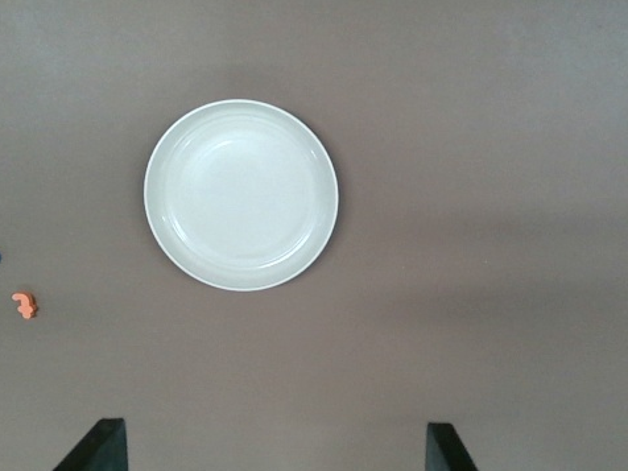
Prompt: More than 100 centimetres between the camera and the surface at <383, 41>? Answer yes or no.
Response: No.

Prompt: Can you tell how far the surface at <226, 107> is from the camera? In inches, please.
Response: ~20.1 inches.

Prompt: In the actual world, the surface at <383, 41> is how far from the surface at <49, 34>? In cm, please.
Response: ~33.4 centimetres.

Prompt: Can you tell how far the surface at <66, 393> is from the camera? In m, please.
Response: ~0.603 metres.

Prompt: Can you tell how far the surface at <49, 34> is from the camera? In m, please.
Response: ~0.510 metres.

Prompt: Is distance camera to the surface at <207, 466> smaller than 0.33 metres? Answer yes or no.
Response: No.

